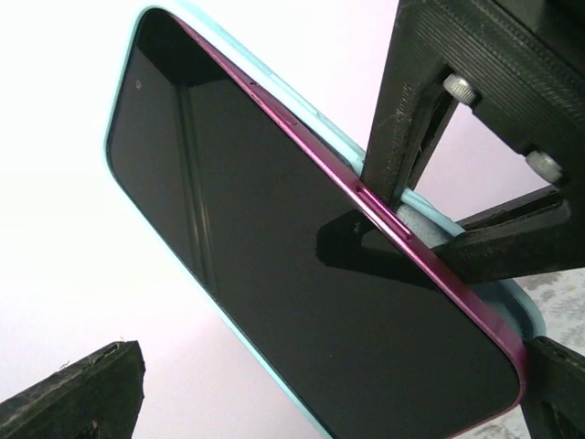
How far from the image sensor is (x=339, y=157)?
0.333 ft

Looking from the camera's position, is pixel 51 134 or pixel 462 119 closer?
pixel 51 134

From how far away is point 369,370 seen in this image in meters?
0.109

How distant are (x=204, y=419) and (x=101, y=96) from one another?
33.8 centimetres

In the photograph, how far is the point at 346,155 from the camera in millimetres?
101

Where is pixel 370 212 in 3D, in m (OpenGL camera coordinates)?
(0.019, 0.002, -0.094)

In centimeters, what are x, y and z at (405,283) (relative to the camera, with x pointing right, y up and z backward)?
(2.7, -1.5, -9.4)

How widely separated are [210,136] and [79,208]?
0.310m

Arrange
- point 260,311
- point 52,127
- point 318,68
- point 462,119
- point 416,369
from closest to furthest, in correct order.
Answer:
point 416,369
point 260,311
point 52,127
point 318,68
point 462,119

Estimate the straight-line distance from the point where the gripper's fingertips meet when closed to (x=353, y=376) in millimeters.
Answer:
23

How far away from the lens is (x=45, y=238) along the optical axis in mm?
369

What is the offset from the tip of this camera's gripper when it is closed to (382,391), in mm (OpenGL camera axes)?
(17, -14, -14)

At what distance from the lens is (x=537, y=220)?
76 millimetres

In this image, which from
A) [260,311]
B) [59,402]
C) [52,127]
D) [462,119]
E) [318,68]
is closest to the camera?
[59,402]

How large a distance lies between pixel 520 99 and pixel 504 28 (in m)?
0.012

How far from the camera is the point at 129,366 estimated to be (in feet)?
0.304

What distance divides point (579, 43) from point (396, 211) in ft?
0.183

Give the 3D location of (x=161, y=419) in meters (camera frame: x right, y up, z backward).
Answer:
(-0.133, -0.203, -0.411)

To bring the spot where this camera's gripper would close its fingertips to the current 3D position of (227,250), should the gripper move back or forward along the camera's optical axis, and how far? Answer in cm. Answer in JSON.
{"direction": "forward", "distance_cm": 3.2}

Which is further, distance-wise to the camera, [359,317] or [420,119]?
[359,317]

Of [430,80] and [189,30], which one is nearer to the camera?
[430,80]

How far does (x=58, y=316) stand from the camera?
37.7 centimetres

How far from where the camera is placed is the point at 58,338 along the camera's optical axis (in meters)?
0.378

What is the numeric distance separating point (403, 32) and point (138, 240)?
365 millimetres

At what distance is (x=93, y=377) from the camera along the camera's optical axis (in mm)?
79

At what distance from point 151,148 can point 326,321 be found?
0.080 metres

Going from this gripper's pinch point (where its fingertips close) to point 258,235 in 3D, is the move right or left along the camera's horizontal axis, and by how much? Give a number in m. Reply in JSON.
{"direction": "left", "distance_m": 0.019}
